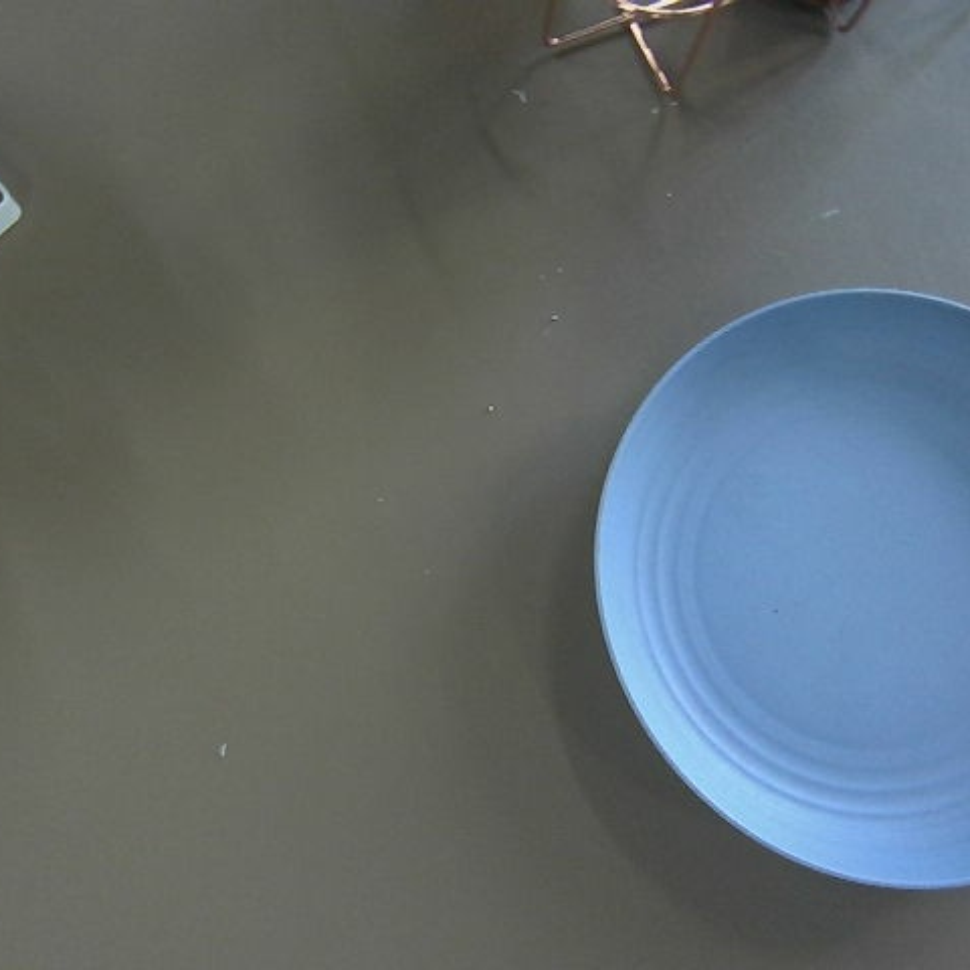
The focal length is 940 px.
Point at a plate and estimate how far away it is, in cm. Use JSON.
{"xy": [833, 520], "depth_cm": 38.2}
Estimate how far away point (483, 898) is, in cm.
35.1
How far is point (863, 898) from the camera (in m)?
0.354
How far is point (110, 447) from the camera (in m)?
0.385
